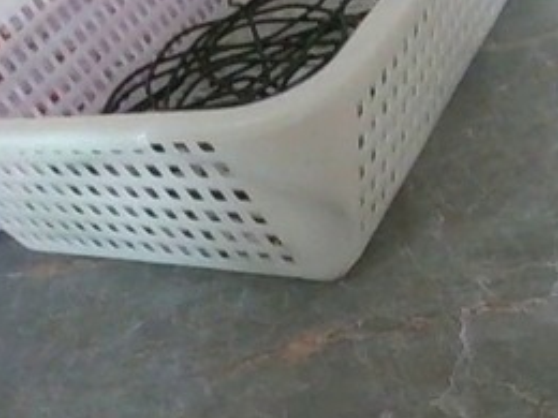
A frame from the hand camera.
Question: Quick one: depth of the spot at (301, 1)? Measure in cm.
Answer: 55.2 cm.

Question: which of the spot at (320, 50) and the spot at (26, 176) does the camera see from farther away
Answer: The spot at (320, 50).

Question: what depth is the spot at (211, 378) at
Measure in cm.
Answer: 32.1 cm.

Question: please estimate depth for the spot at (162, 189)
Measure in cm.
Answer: 31.6 cm.

